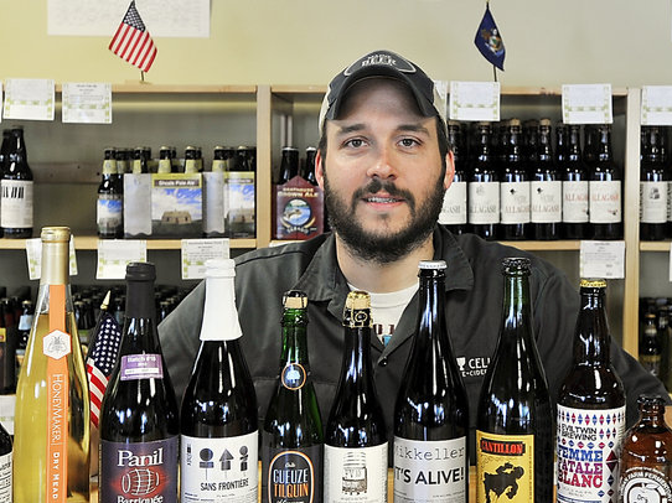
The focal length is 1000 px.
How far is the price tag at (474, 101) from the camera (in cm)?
275.6
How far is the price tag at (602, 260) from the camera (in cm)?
280.9
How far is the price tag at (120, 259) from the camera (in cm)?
280.1
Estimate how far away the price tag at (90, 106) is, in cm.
275.8
